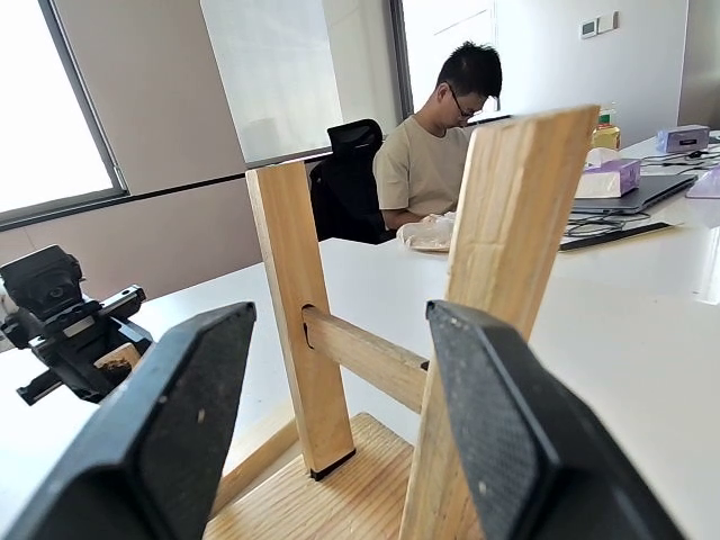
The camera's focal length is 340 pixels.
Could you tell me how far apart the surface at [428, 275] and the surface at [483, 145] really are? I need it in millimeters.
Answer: Just about 508mm.
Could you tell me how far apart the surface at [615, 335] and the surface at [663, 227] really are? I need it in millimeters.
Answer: Just about 389mm.
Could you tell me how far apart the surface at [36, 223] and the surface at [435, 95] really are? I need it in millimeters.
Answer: Just about 1411mm.
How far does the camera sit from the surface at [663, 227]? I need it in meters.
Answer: The camera is 0.585m from the surface at [663, 227].
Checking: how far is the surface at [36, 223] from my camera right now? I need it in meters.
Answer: The camera is 1.153m from the surface at [36, 223].
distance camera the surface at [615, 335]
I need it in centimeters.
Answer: Looks like 34.8cm.
